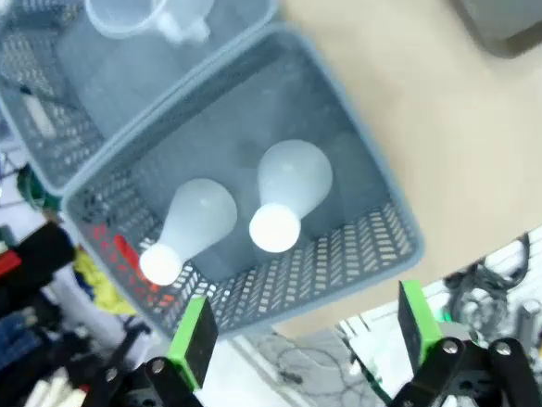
1. Please compare point (193, 349) and point (217, 362) and say which is nearer to the camera.
Point (193, 349)
2. Tell which is farther away: point (207, 120) or point (253, 20).
Point (207, 120)
3. How far does point (251, 70) lie from the point of view of this shot?
About 32.2 cm
4. What's the length of the vector from point (119, 268) to point (217, 362)?
About 137.0 cm
5. Point (119, 268) is how far from the camera?
About 35.5 cm
6. What's the camera's distance to point (56, 184)?
About 32.0 cm
